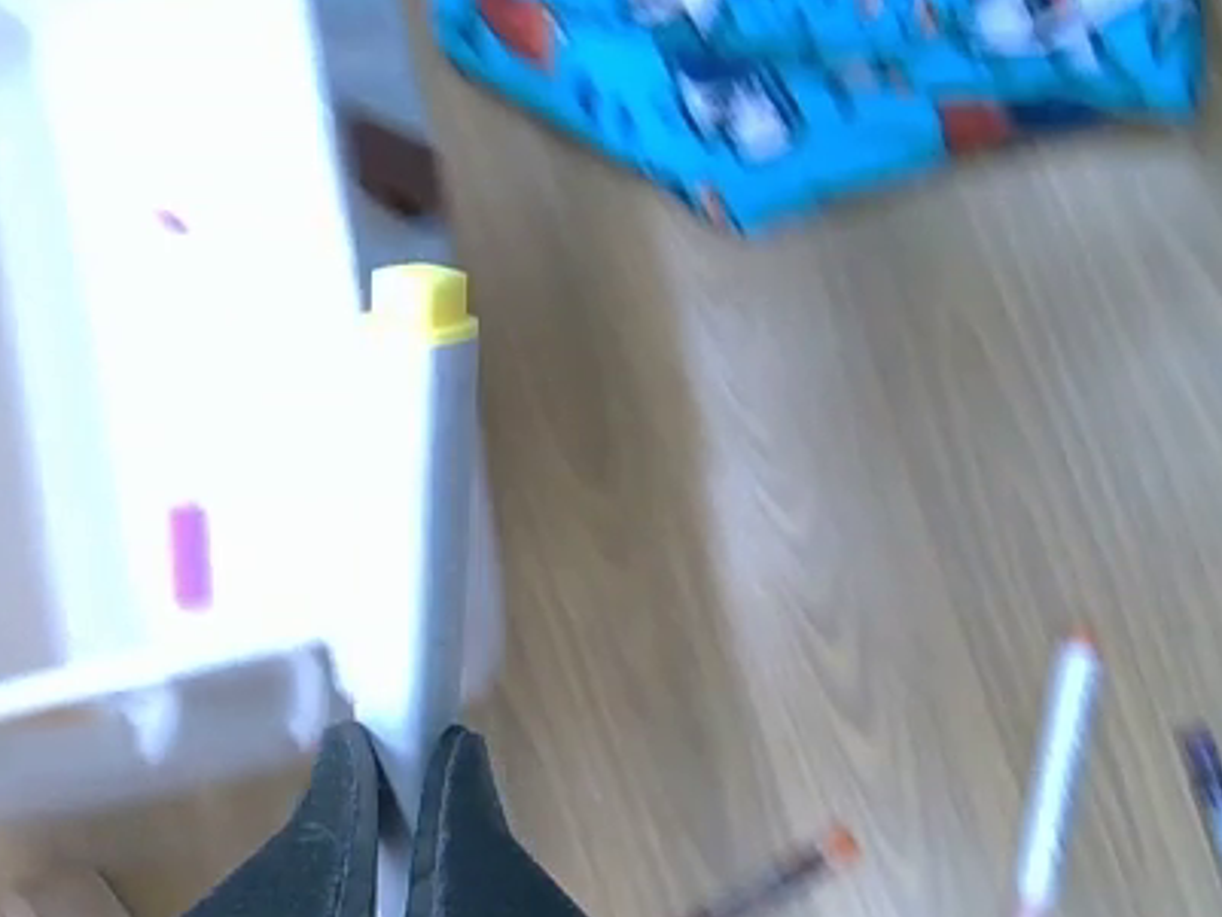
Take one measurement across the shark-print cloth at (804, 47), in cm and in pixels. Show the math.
Actual span ≈ 28.2 cm
Endpoints: (443, 47), (1202, 47)
Span in the image = 1202 - 443 = 759 px
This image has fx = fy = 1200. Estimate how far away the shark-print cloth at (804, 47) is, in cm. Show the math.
Distance from the camera = focal length × actual span / span in the image = 1200 × 28.2 / 759 = 44.6 cm
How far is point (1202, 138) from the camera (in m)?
0.405
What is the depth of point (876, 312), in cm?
44.4
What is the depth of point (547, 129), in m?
0.500
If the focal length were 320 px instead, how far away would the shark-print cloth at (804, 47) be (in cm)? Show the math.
Distance from the camera = focal length × actual span / span in the image = 320 × 28.2 / 759 = 11.9 cm
